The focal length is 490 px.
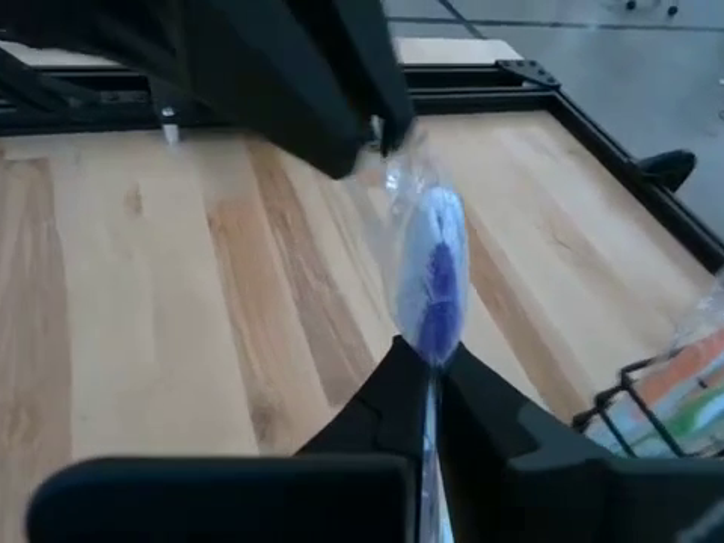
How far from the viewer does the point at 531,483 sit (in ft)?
0.16

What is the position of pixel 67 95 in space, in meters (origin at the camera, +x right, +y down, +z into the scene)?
(-0.237, -0.142, 0.401)

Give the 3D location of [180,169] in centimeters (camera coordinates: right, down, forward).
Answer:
(-14.5, -8.2, 39.8)

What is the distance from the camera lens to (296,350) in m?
0.30

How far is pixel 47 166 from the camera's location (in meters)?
0.38

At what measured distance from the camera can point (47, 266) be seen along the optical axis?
317mm

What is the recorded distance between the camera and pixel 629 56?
10.196 feet

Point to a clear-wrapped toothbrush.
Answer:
(426, 279)

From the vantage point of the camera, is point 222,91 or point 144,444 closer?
point 222,91

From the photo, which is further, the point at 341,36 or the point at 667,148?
the point at 667,148

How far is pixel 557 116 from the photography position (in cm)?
55.9

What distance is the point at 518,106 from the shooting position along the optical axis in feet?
1.82

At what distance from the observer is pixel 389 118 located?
0.08 metres

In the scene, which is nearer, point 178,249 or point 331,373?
point 331,373

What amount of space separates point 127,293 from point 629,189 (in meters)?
0.46

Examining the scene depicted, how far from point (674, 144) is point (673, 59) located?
3.938 feet

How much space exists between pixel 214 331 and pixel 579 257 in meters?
0.29

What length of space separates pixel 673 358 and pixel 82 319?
313 mm
